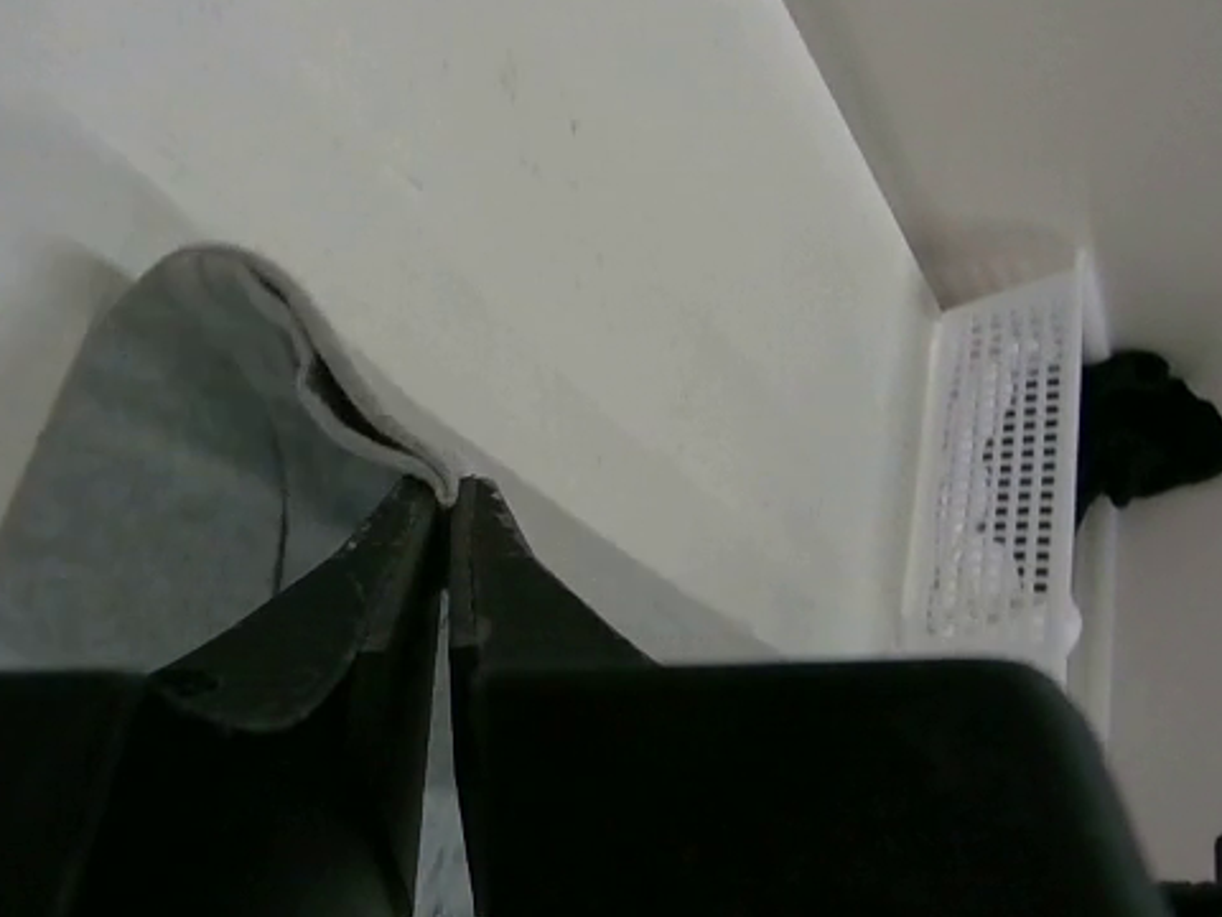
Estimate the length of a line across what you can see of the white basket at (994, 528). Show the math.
Real size ≈ 10.0 cm
Opposite edges: (920, 461), (1074, 478)
Apparent size = √((1074 - 920)² + (478 - 461)²) = 155 px
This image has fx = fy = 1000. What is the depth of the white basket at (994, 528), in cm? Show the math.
Depth = focal length · real size / apparent size = 1000 · 10.0 / 155 = 64.5 cm
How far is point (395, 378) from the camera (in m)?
0.302
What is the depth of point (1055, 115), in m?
0.618
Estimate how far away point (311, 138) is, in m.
0.279
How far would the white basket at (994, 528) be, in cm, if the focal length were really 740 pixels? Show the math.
Depth = focal length · real size / apparent size = 740 · 10.0 / 155 = 47.7 cm
